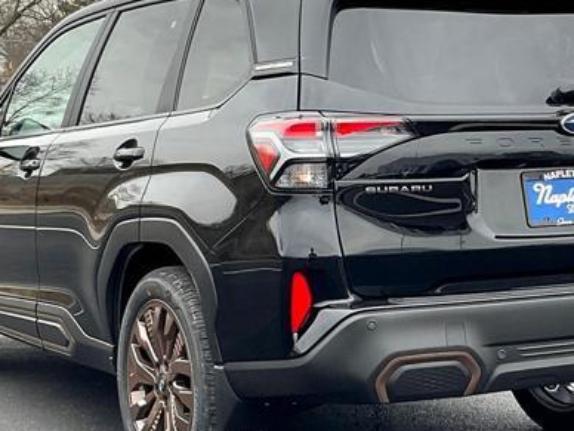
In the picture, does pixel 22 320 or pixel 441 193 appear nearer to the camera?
pixel 441 193

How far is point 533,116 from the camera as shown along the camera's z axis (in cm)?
353

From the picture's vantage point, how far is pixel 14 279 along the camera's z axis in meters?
5.09

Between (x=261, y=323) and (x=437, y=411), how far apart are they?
79.1 inches

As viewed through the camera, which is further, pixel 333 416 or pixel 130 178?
pixel 333 416

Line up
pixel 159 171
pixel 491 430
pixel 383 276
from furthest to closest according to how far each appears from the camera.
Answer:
pixel 491 430
pixel 159 171
pixel 383 276

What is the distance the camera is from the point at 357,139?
3.34m

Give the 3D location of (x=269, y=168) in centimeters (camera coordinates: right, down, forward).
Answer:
(-5, -14, 338)

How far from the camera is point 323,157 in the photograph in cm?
331

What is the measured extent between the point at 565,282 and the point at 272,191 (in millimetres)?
964

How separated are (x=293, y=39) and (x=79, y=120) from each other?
1467 millimetres

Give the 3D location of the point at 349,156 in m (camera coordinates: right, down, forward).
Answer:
(0.18, -0.17, 3.32)

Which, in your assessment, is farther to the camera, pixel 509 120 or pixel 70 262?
pixel 70 262

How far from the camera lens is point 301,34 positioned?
3569 millimetres

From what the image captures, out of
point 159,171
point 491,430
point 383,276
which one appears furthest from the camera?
point 491,430

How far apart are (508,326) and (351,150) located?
27.5 inches

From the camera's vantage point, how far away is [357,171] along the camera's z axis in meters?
3.32

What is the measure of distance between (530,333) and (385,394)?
481 mm

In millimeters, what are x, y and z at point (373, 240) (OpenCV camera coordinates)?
(250, 73, 3311)

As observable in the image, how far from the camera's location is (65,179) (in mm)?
4596

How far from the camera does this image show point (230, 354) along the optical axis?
353cm

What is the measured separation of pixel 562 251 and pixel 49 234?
2194mm

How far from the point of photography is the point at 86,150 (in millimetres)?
4499
